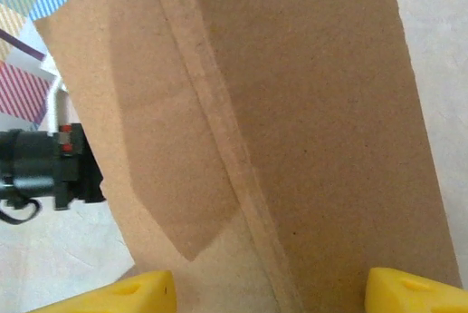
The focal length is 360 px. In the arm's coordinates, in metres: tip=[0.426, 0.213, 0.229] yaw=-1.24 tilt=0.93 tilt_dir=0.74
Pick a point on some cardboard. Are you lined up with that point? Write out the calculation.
Cardboard: at (236, 70)
Where the gripper would land if lowered straight down: (269, 288)
Offset right in the image ≈ 0.011 m (measured parallel to the ground, though from here the point appears left of the landing spot)
Offset up in the image ≈ 0.043 m
Image right, in the arm's axes = (cos(yaw), sin(yaw)) = (cos(-1.24), sin(-1.24)) = (0.325, -0.946)
Image up, in the arm's axes = (-sin(yaw), cos(yaw)) = (0.946, 0.325)
Move = offset right × image right + offset up × image up = 0.011 × (0.325, -0.946) + 0.043 × (0.946, 0.325) = (0.044, 0.004) m
Target = tip + move = (0.426, 0.213) + (0.044, 0.004) = (0.470, 0.217) m
Distance to move = √(0.044² + 0.004²) = 0.044 m
Lined up (within 0.02 m)? 0.044 ≥ 0.02, so no
